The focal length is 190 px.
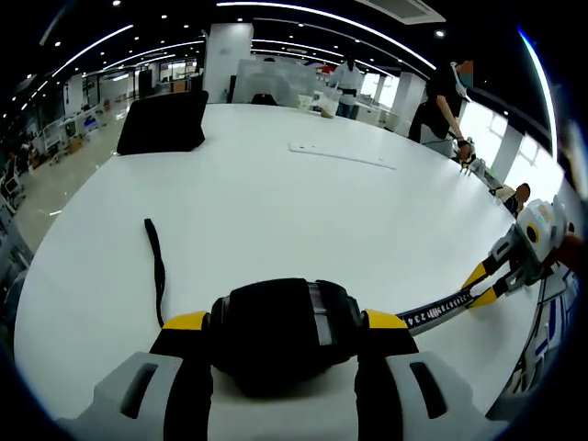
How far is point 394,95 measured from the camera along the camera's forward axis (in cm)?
438.0

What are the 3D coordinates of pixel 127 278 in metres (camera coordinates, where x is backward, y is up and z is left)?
(-0.143, -0.057, 0.168)

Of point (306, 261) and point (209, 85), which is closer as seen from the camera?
point (306, 261)

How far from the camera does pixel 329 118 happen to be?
0.803 m

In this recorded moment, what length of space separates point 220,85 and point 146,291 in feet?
16.844

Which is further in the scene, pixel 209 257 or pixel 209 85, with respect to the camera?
pixel 209 85

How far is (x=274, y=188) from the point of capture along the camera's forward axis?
0.289 metres

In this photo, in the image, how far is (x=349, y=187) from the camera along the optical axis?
13.04 inches

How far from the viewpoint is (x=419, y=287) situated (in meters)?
0.193

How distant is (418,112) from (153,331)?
6.058 ft

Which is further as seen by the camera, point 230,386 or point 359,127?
point 359,127

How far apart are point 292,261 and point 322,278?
0.035 meters

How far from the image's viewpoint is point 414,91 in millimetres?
3768

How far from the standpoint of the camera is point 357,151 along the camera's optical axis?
50.1cm

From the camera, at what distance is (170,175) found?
0.918 ft

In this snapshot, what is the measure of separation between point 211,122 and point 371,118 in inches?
136.12

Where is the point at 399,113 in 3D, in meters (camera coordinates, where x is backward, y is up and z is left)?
(-4.382, 3.255, -3.242)
